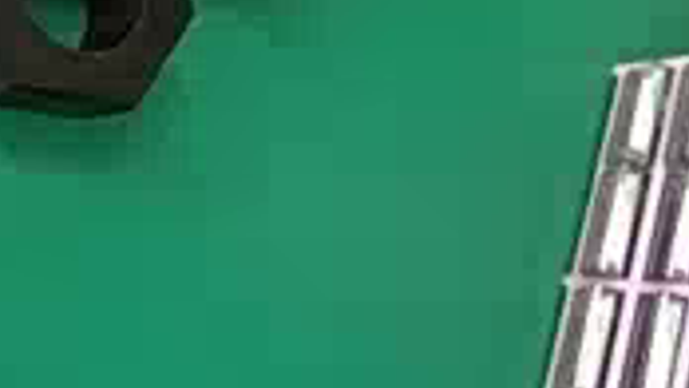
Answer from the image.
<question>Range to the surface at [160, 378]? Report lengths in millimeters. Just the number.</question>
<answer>381</answer>
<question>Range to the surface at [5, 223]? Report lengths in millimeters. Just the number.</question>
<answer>333</answer>
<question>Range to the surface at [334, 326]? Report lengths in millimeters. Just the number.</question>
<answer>454</answer>
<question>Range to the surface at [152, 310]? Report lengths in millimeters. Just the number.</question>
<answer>379</answer>
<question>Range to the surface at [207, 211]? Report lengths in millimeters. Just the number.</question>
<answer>400</answer>
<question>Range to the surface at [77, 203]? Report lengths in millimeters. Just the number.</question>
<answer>354</answer>
